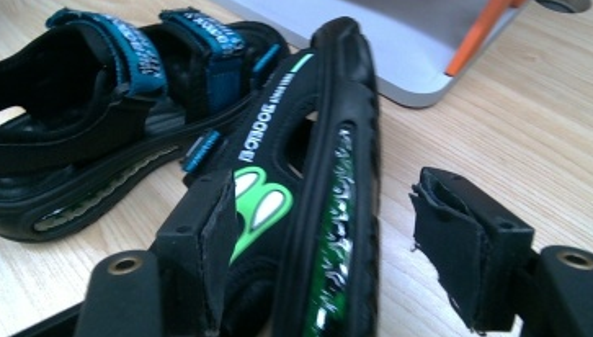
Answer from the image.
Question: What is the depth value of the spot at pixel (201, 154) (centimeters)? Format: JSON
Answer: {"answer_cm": 13.7}

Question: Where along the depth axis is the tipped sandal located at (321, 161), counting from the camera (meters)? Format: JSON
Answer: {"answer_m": 0.125}

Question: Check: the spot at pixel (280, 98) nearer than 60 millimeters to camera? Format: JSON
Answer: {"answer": false}

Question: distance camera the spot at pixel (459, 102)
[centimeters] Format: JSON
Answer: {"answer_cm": 24.1}

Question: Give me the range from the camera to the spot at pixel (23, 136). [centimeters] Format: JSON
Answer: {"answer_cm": 14.4}

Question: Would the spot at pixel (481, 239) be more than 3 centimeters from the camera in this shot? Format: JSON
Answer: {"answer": true}

